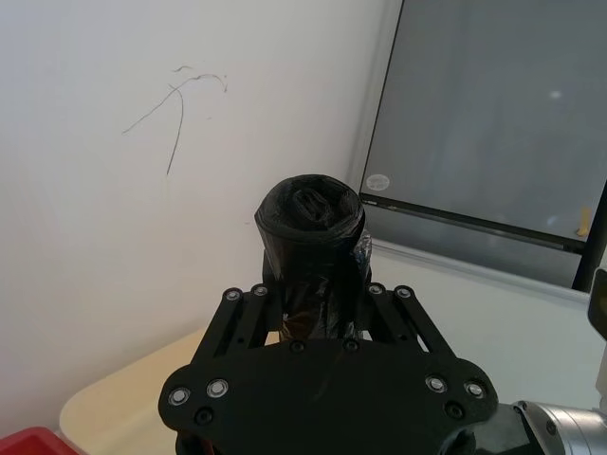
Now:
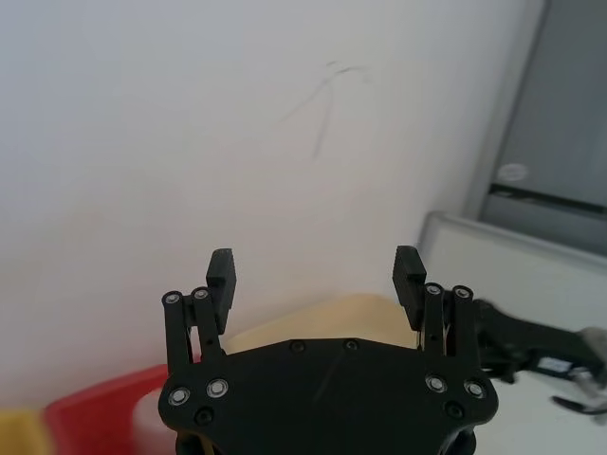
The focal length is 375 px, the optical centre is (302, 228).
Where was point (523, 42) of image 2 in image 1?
[380, 63]
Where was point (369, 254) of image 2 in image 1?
[242, 273]
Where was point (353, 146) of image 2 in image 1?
[215, 160]
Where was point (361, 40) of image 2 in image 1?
[218, 46]
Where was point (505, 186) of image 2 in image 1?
[372, 195]
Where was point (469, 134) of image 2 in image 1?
[337, 146]
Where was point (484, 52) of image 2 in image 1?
[346, 69]
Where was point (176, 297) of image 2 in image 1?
on the gripper
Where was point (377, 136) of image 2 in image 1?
[241, 149]
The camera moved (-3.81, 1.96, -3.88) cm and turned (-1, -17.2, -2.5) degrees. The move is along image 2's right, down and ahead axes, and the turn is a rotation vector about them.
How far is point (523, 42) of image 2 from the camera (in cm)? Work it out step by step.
Match in image 1: (380, 63)
Lens distortion: small
Corrected for the turn = (380, 63) rotated by (1, 17.2, 2.5) degrees = (519, 41)
Disparity in x = 519 - 523 = -4 px, too small to triangulate
Depth by eye ≈ 106.7 cm
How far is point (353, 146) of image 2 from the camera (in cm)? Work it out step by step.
Match in image 1: (215, 160)
Lens distortion: small
Corrected for the turn = (215, 160) rotated by (1, 17.2, 2.5) degrees = (332, 154)
Disparity in x = 332 - 353 = -21 px
Pixels from centre = 332 - 302 = 30 px
Depth = (focal length * move right - pixels from centre * move ahead) / disparity = (375 * (-3.81) - 30 * (-3.88)) / (-21) = (-1428.75 - (-116.4)) / (-21) = -1312.35 / (-21) = 62.5 cm
